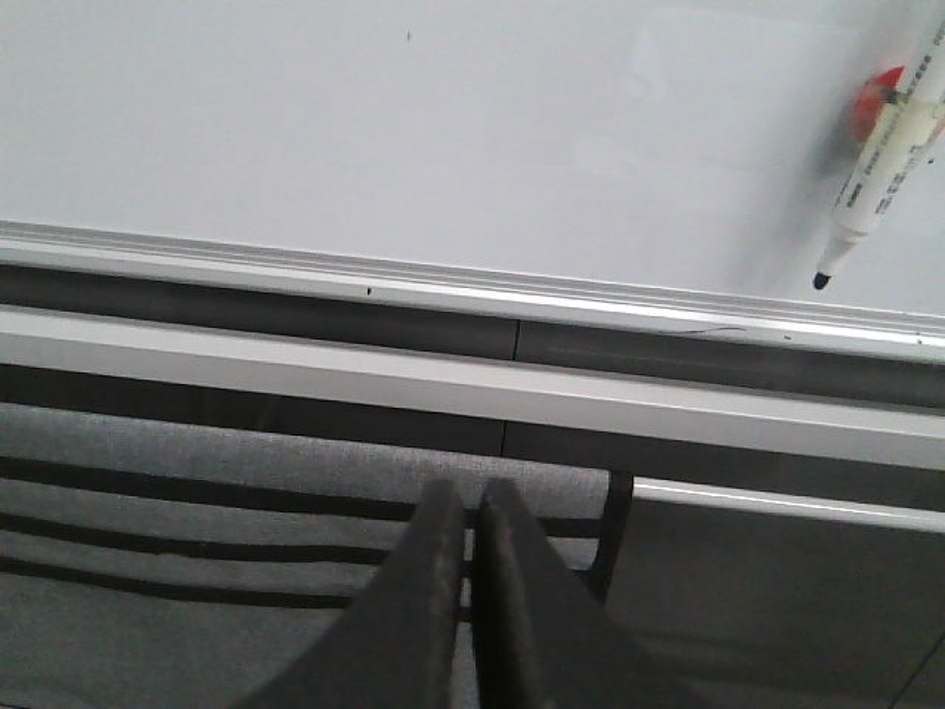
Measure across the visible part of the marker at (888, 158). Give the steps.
Physical span ~ 1.5 cm
Edge pixels: (864, 147), (911, 169)
Span in pixels = sqrt((911 - 864)**2 + (169 - 147)**2) = 52 px
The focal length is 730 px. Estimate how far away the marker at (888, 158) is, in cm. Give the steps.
Depth = focal length * physical span / span in pixels = 730 * 1.5 / 52 = 21.1 cm
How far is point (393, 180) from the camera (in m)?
0.268
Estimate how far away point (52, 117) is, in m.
0.267
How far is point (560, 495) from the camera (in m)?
0.355
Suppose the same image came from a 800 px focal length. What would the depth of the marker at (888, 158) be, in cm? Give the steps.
Depth = focal length * physical span / span in pixels = 800 * 1.5 / 52 = 23.1 cm
